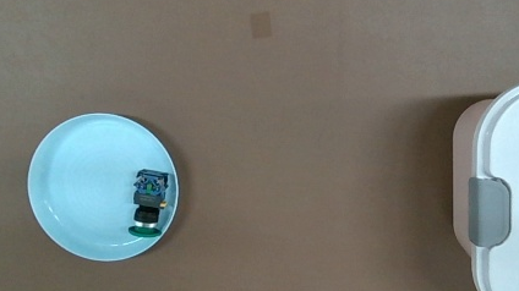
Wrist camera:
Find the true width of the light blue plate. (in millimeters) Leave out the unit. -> 184
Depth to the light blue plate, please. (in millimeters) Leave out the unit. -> 590
